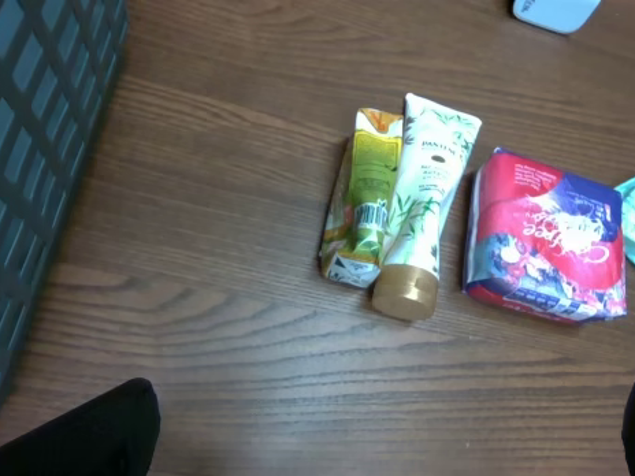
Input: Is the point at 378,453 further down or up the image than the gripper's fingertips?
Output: down
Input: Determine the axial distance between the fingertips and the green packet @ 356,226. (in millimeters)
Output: 213
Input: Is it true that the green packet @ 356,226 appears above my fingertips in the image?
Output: yes
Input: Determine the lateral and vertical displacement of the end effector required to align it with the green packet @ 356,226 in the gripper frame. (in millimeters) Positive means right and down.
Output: (-18, 51)
